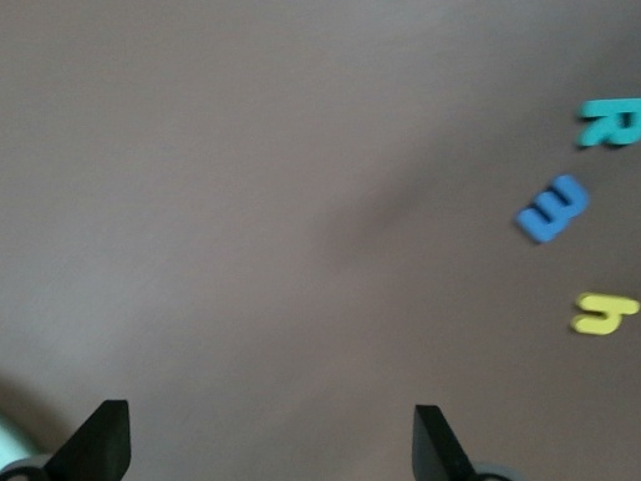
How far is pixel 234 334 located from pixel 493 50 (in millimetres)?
230

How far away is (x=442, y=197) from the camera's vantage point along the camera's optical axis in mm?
292

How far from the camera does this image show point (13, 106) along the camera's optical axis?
0.29 metres

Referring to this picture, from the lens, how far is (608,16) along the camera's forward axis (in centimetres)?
27.4

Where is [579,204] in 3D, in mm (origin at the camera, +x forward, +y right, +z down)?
(286, 151, -21)

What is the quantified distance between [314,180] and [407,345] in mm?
120

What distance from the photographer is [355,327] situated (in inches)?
12.08

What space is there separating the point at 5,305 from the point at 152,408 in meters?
0.12

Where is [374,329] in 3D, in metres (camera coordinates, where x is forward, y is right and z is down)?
(0.307, 0.034, 0.056)

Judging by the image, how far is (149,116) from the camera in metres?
0.29

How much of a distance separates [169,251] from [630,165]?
0.28m

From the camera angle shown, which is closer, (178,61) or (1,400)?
(178,61)

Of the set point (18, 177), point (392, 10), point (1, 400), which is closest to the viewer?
point (392, 10)

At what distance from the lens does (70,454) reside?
0.373 ft

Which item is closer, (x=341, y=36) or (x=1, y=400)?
(x=341, y=36)

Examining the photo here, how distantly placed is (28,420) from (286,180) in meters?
0.24

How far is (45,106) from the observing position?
0.29m

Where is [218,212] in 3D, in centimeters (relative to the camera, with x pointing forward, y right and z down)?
(29.6, -6.3, -1.7)

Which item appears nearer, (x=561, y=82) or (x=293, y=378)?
(x=561, y=82)

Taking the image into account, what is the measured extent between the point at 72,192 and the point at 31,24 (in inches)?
3.98

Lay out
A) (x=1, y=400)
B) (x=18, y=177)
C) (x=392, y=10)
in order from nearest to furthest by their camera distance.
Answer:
(x=392, y=10) → (x=18, y=177) → (x=1, y=400)

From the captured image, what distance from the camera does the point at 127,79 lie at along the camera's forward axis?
284 mm

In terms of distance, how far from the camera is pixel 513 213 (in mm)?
293
